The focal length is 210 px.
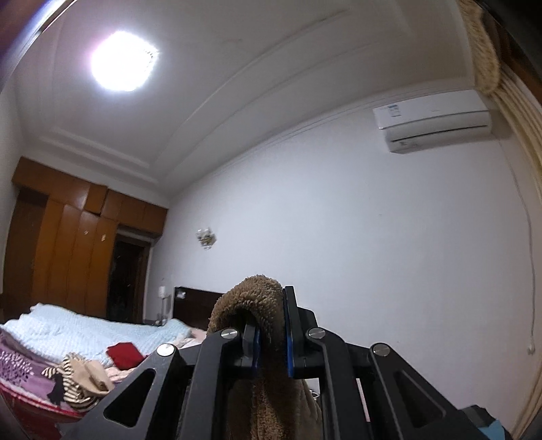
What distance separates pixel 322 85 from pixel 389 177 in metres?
1.02

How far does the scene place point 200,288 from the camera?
87.04 inches

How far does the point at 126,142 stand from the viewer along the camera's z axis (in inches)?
85.79

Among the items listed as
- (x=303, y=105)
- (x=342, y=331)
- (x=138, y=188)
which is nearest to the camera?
(x=342, y=331)

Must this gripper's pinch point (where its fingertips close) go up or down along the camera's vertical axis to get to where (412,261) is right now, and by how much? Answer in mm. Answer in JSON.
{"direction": "down", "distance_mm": 91}

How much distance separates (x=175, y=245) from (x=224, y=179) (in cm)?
131.3

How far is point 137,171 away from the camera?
2.84m

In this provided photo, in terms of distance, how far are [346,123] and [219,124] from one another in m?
1.35

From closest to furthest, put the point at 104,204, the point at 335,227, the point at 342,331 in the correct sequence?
the point at 342,331 < the point at 335,227 < the point at 104,204

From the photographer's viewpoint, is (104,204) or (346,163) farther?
(104,204)

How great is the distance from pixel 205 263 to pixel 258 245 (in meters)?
0.84

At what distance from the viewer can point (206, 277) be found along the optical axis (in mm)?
2179

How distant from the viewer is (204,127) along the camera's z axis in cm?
204.6

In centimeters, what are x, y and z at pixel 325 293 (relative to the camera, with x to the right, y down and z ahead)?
(32.8, 34.8, 127.1)

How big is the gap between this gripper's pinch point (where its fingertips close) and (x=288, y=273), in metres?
1.39

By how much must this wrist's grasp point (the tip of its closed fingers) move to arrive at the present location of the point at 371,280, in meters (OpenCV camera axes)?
(0.564, 0.206, 0.972)

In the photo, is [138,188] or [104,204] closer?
[104,204]

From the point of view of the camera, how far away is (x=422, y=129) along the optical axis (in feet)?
3.03

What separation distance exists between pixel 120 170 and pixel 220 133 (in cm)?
202.4

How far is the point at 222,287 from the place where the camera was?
1946 millimetres

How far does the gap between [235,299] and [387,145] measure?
1.54 meters

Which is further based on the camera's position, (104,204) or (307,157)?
(104,204)

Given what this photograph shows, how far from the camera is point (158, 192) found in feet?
11.34

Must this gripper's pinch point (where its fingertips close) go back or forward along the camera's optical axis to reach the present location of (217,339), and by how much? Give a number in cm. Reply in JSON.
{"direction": "back", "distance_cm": 6.0}

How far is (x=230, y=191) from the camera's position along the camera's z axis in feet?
7.57

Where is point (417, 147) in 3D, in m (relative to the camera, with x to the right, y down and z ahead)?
(0.942, -0.598, 1.043)

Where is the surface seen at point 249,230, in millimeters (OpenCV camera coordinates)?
(-226, -74, 1898)
